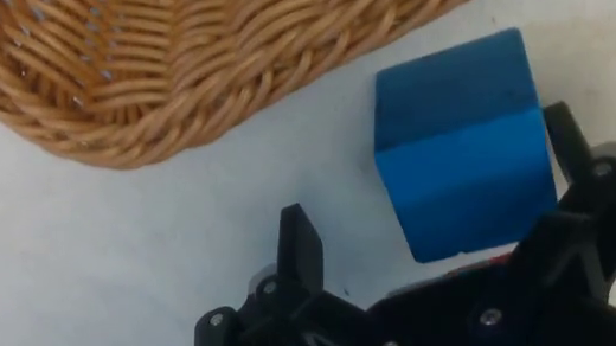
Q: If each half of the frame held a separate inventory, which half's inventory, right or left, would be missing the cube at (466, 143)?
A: left
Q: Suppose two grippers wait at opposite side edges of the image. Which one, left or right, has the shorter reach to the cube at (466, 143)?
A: right
